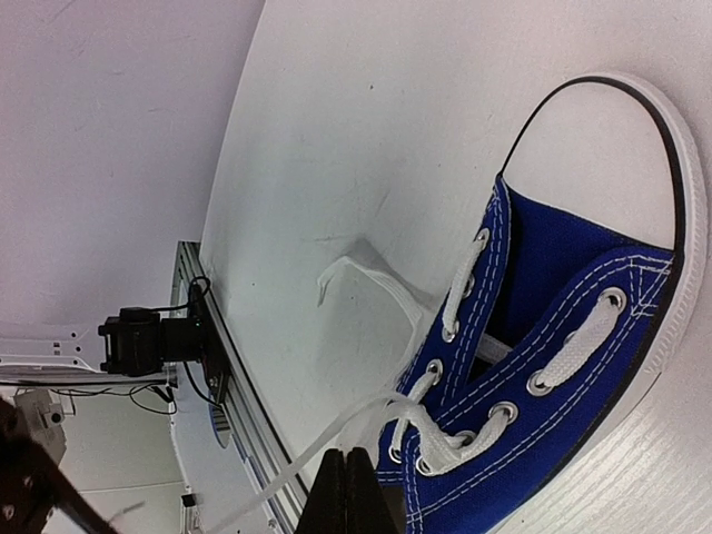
In the wrist-mounted camera's frame, is an up or a down shift needed to point at the shoe at <562, 319>? Use a full sentence.
Answer: In the gripper's camera frame, the direction toward the shoe at <562, 319> is up.
How far across, left or right, is the shoe at <562, 319> from the jaws? Use a full sentence.
Answer: The lateral shift required before the jaws line up with the shoe at <562, 319> is 62 millimetres to the right.
would 10 millimetres of forward travel leave the gripper short of the shoe at <562, 319>
Answer: yes
